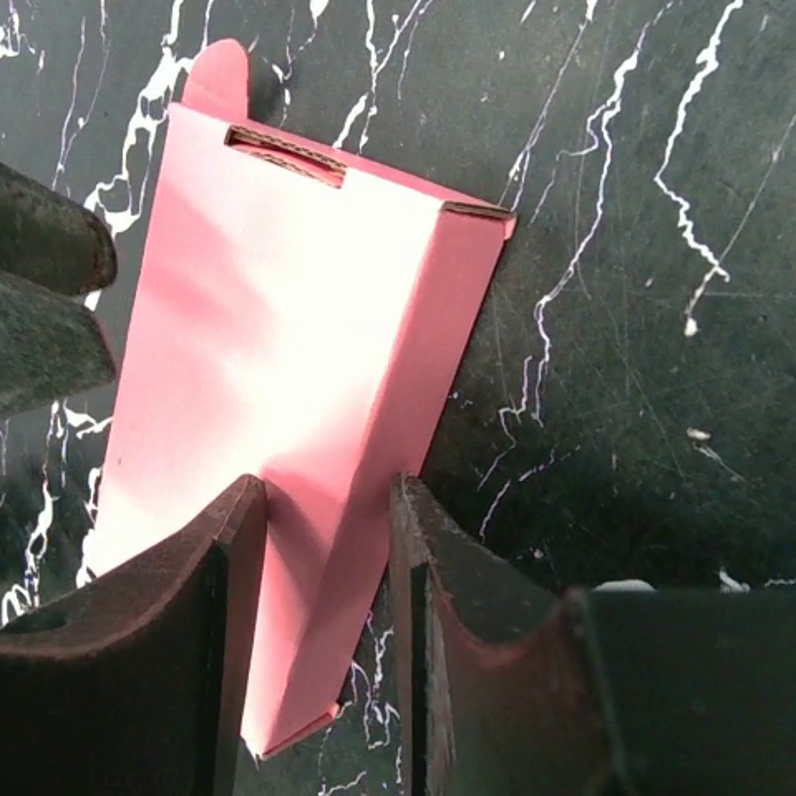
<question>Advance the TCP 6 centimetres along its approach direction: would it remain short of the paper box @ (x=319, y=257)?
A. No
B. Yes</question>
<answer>A.</answer>
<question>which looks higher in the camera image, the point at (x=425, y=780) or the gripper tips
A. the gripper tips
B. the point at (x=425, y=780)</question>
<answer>A.</answer>
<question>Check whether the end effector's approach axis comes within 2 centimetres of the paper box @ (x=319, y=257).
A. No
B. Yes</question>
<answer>A.</answer>
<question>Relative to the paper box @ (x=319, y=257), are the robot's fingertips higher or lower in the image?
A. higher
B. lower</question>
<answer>B.</answer>
